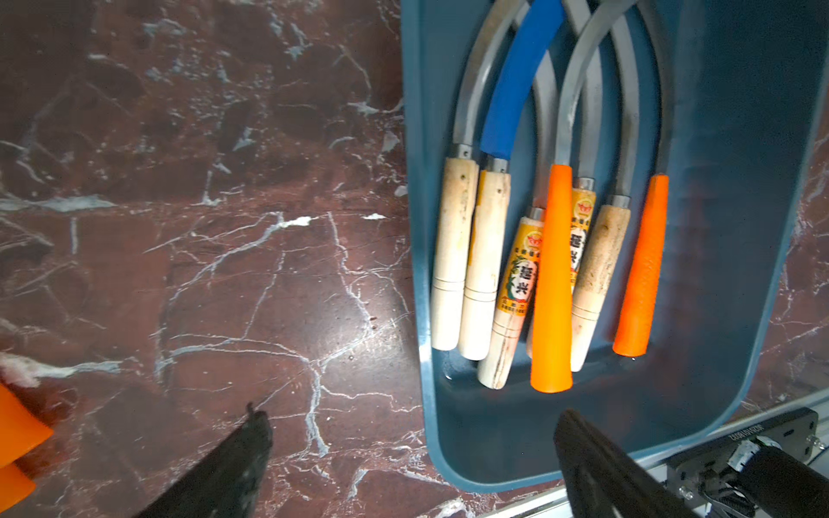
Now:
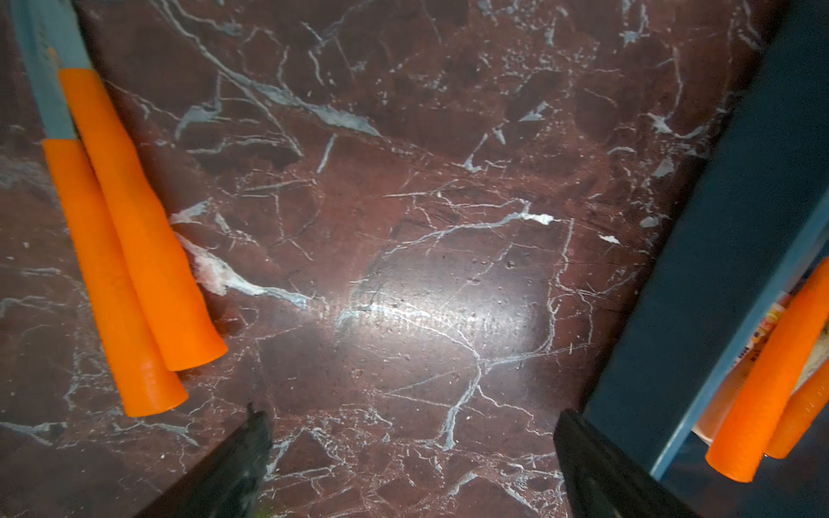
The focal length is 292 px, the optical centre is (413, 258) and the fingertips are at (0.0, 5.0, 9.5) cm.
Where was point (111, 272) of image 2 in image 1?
out of view
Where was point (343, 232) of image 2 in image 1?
[122, 295]
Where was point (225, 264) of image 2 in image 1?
[27, 359]
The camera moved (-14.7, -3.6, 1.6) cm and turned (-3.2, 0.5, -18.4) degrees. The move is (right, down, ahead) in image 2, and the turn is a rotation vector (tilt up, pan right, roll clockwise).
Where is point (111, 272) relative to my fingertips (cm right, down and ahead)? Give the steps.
Match in image 1: out of view, so can't triangulate
Estimated depth ≈ 15.6 cm
Right of the camera ≈ -16.3 cm
Down from the camera ≈ 0.7 cm
Offset = (right, down, depth) - fingertips = (-16.3, 0.7, 15.6) - (0.0, 5.0, 9.5) = (-16.3, -4.3, 6.1) cm
Between the fingers? no
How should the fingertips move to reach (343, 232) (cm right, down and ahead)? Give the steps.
Match in image 1: (122, 295)
Lens distortion: small
With the camera's turn undone = (122, 295) rotated by (3.2, -0.5, 18.4) degrees = (122, 184)
Shift in x = 122 - 343 = -221 px
Pixels from centre = 122 - 413 = -291 px
Depth = (focal length × move right - pixels from centre × move ahead) / shift = (292 × (-14.7) - (-291) × 1.6) / (-221) = (-4292.4 - (-465.6)) / (-221) = -3826.8 / (-221) = 17.3 cm
Right of the camera = (x - centre x) × depth / focal length = (343 - 413) × 17.3 / 292 = -4.1 cm
Down from the camera = (y - centre y) × depth / focal length = (232 - 258) × 17.3 / 292 = -1.5 cm
Offset = (right, down, depth) - fingertips = (-4.1, -1.5, 17.3) - (0.0, 5.0, 9.5) = (-4.1, -6.5, 7.8) cm
Between the fingers? no
